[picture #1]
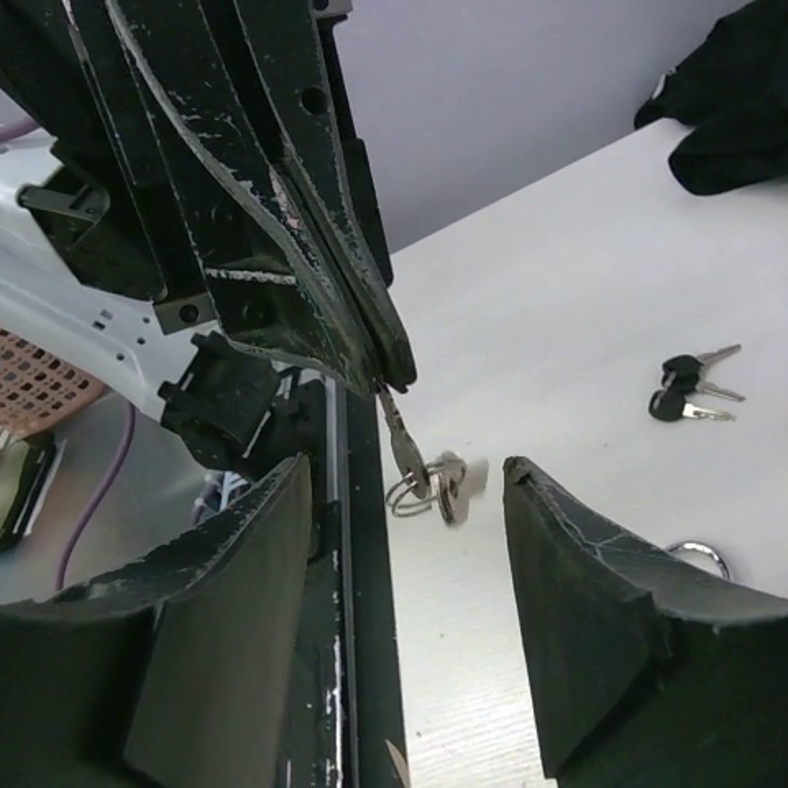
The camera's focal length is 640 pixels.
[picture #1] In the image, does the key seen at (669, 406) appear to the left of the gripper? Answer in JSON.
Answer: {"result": false}
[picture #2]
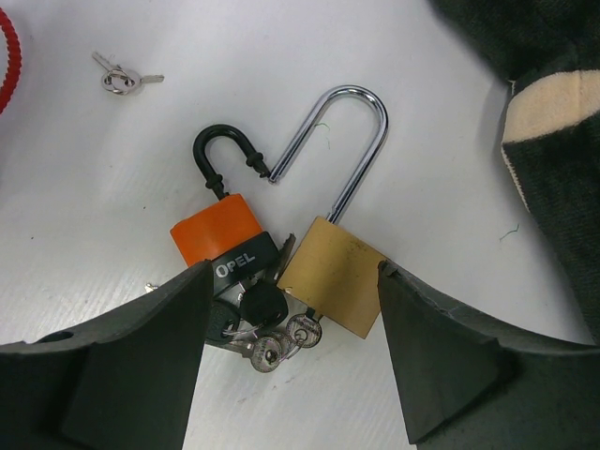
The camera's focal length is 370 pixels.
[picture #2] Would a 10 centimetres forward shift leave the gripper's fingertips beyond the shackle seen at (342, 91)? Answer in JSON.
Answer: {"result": false}
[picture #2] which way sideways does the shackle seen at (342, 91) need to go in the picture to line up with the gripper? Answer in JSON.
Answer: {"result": "left"}
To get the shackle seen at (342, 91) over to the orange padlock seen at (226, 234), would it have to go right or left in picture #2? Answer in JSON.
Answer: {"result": "left"}
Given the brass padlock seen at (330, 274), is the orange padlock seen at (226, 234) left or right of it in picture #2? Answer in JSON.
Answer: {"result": "left"}
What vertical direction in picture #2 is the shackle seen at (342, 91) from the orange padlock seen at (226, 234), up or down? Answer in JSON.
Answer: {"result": "up"}
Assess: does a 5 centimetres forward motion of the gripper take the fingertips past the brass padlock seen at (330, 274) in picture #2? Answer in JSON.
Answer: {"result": true}
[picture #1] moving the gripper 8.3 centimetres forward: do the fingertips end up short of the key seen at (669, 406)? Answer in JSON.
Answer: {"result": true}
